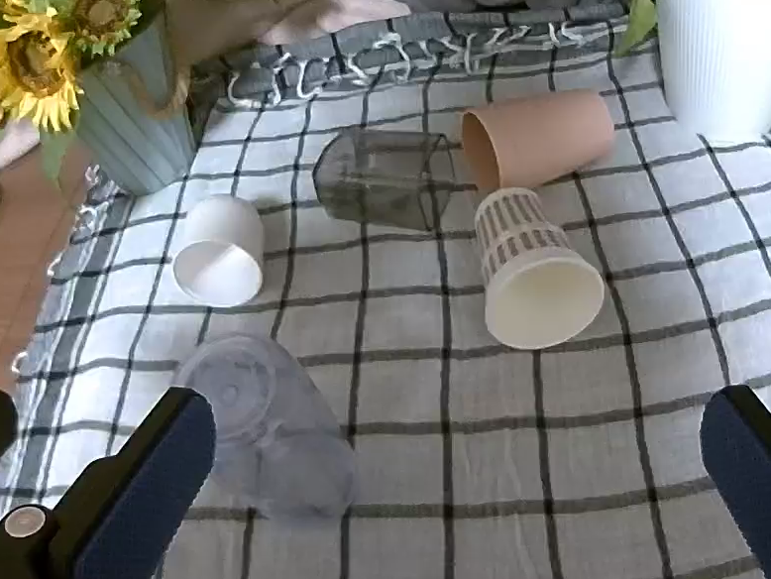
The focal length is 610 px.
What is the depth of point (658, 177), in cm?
47.1
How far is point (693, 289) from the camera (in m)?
0.391
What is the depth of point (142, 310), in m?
0.439
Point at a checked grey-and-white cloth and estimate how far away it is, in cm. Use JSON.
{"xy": [538, 572], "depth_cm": 27.7}
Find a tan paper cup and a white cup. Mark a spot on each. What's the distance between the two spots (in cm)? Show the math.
Tan paper cup: at (533, 139), depth ≈ 43.9 cm
White cup: at (213, 269), depth ≈ 41.1 cm
Offset in the image plane ≈ 24.7 cm
Depth offset = 43.9 - 41.1 = 2.8 cm
Distance = sqrt(offset in the image plane^2 + depth offset^2) = sqrt(24.7^2 + 2.8^2) = 24.9 cm
